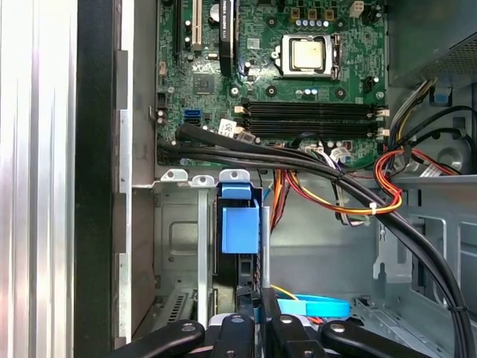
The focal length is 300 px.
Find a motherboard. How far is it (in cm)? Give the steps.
Position in the image: (264, 72)
Opposite edges: (156, 82), (384, 82)
Span in the image = 384 − 156 = 228 px
True span ≈ 24.7 cm
Depth = focal length × true span / span in the image = 300 × 24.7 / 228 = 32.5 cm
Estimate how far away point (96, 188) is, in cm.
14.8
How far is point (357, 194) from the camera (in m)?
0.249
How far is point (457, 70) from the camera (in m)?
0.284
